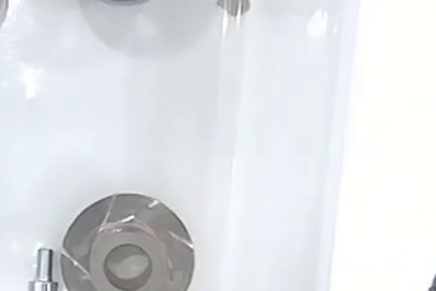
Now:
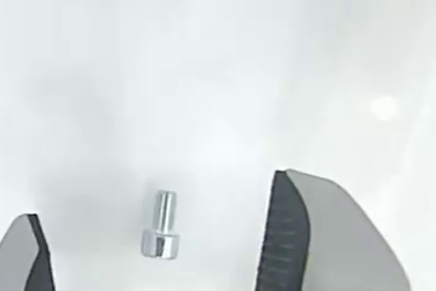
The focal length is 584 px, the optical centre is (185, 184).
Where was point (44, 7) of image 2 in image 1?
out of view
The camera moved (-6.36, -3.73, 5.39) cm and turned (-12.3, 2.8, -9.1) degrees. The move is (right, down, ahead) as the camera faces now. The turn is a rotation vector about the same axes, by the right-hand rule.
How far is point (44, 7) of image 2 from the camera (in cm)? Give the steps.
In image 1: out of view, so can't triangulate
Depth ≈ 17.6 cm
